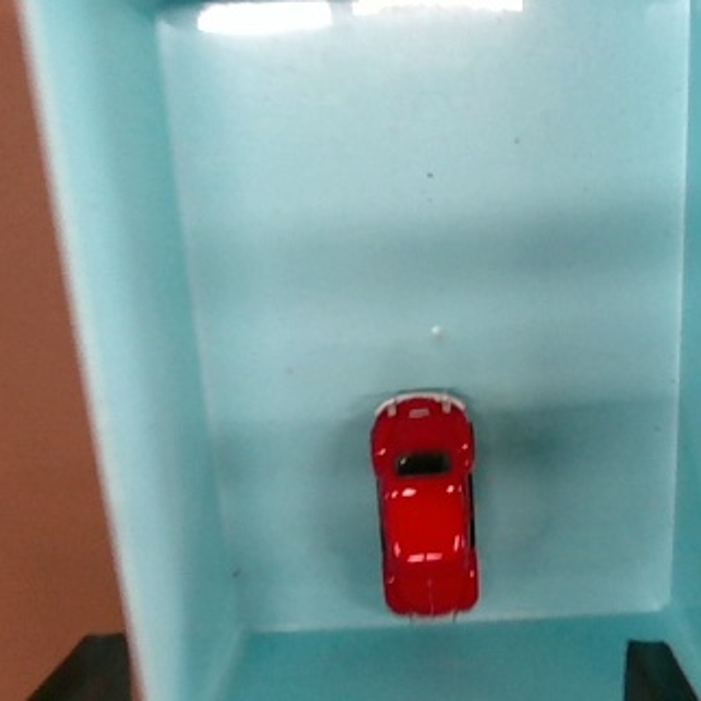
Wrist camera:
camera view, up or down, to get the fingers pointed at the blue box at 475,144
up

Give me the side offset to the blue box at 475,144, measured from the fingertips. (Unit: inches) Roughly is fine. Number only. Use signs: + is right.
1

